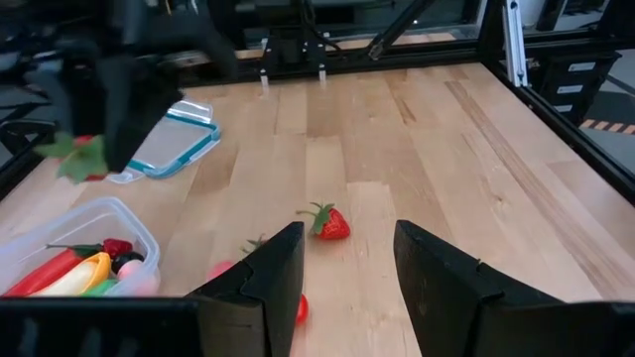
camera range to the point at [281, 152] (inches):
16.9
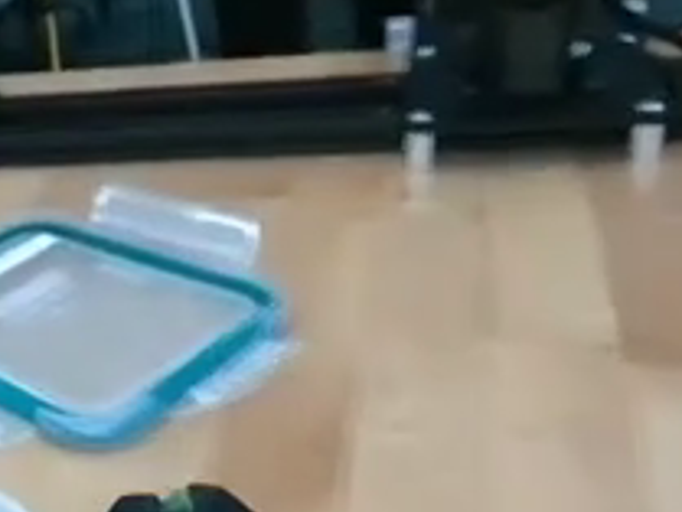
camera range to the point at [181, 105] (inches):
25.2
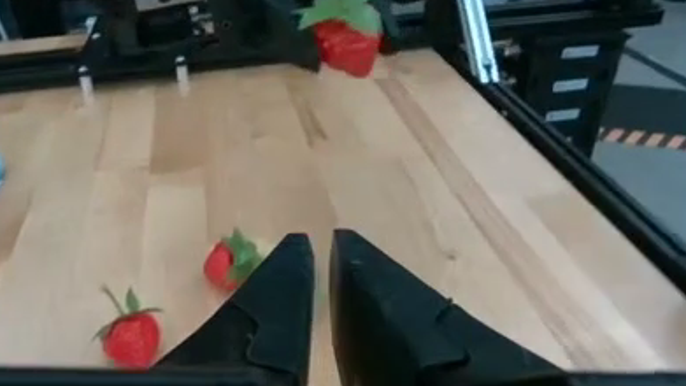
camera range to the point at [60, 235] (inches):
15.5
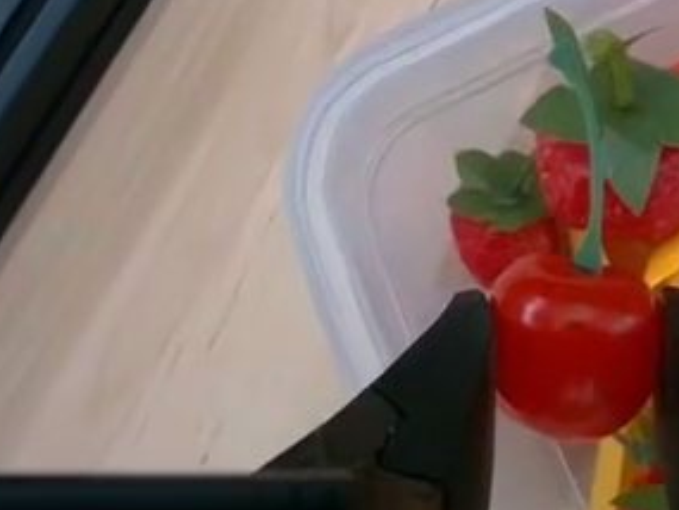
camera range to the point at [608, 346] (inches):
3.5
